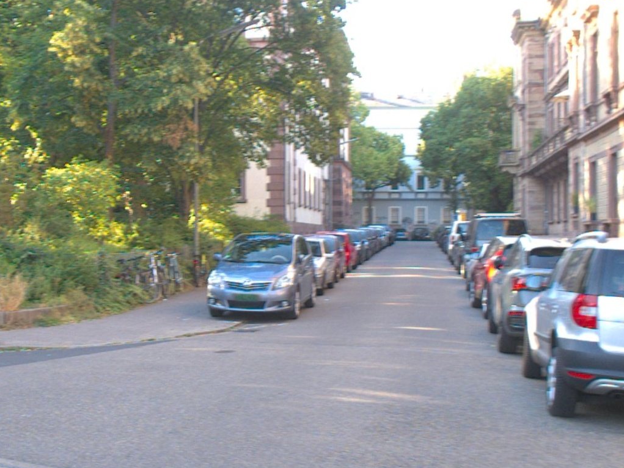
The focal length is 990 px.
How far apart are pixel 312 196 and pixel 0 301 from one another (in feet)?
167

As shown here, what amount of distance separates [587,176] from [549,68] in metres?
21.4

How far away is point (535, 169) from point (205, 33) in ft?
86.6

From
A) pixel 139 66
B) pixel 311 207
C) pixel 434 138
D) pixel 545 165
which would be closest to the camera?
pixel 139 66

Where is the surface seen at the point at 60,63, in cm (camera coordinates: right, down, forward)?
(-682, -440, 2629)

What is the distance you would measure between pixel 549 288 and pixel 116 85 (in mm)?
17247

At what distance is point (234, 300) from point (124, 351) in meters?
4.70

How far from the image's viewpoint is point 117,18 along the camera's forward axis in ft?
91.8

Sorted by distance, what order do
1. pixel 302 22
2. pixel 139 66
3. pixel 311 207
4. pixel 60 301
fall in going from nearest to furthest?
1. pixel 60 301
2. pixel 139 66
3. pixel 302 22
4. pixel 311 207

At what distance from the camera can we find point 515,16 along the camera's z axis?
5994cm

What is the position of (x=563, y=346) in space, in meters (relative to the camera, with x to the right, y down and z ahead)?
(2.23, 0.96, 9.02)

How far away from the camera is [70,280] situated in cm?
1876

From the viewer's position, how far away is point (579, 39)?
3717 centimetres

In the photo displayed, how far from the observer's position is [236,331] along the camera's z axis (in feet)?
59.1

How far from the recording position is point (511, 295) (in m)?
13.9

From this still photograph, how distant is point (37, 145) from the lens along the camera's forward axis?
25011mm

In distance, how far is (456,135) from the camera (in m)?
70.9

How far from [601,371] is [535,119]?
4905 cm

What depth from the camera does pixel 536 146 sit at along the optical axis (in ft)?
183

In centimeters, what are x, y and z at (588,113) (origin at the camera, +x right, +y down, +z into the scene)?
(949, -394, 3481)

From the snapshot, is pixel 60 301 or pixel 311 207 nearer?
pixel 60 301

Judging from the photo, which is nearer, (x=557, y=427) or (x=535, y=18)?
(x=557, y=427)

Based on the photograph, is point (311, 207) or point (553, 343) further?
point (311, 207)
